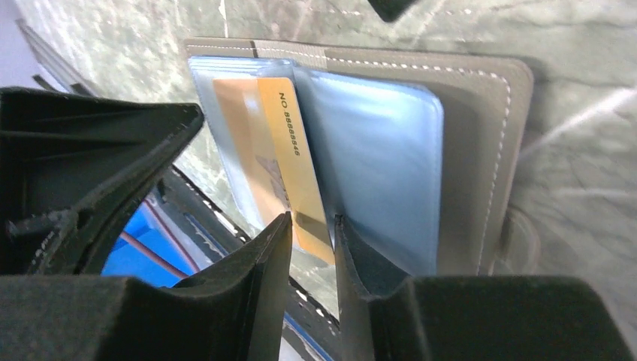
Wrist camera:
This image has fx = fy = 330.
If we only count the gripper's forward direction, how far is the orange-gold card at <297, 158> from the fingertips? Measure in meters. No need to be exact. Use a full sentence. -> Depth-wise, along the approach, the orange-gold card at <297, 158> lies in front of the fingers by 0.01 m.
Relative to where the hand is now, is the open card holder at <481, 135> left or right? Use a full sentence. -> For alignment with the open card holder at <481, 135>, the direction of travel is right.
